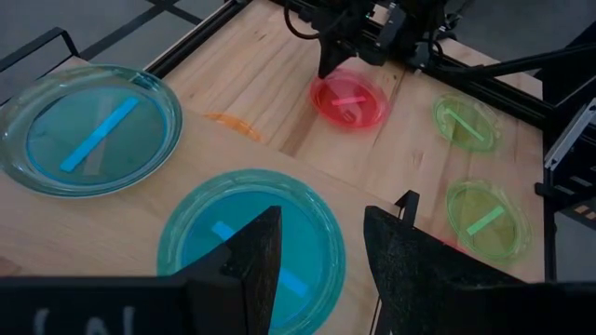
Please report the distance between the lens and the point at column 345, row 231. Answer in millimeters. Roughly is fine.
297mm.
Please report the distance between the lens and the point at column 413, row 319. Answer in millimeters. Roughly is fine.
72mm.
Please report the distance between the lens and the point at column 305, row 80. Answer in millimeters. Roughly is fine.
601mm.
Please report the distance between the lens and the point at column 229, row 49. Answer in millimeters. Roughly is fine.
601mm.
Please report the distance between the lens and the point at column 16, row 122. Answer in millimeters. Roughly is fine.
273mm.
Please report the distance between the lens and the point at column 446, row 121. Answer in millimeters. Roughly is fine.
624mm.
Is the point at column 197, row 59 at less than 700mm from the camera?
Yes.
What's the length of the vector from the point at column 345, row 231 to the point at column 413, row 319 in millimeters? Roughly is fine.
227mm.
